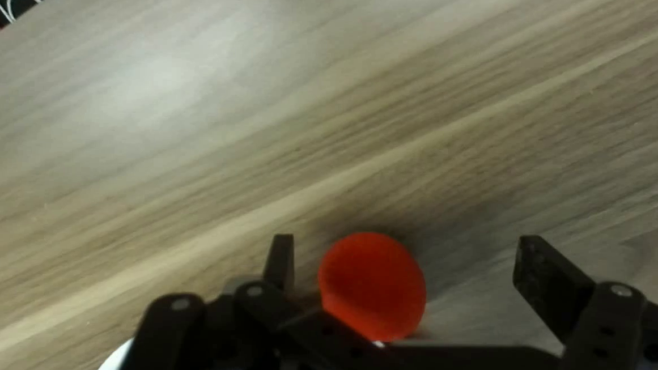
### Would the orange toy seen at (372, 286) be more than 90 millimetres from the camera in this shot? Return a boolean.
True

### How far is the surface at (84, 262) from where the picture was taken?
21.0 centimetres

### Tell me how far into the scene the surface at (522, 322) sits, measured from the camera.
19.7 centimetres

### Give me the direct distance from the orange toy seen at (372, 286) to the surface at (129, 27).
14.7 centimetres

